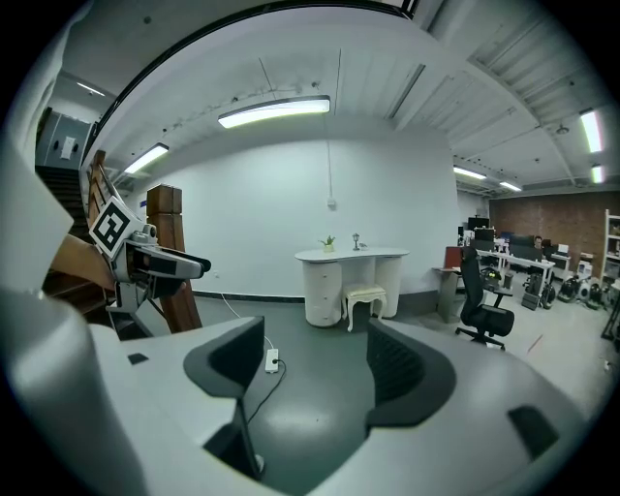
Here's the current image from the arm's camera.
Measured in 3D, the distance from the surface at (395, 255) to the surface at (306, 245) is 1.07 m.
The Euclidean distance from the surface at (202, 185) to the surface at (206, 290) measures 1.73 m.
Relative to the camera, the surface at (261, 139) sits at a depth of 1.74 m.
The camera sees the surface at (206, 290) at a depth of 2.15 m.
Checking the surface at (384, 296) against the surface at (306, 245), the one with less depth is the surface at (384, 296).
From the viewpoint, the surface at (209, 154) is farther than the surface at (395, 255) by approximately 0.52 m.
The surface at (202, 185) has a depth from the camera of 1.88 m.
Measured in 3D, the distance from the surface at (209, 154) to the surface at (261, 139) is 0.90 m.
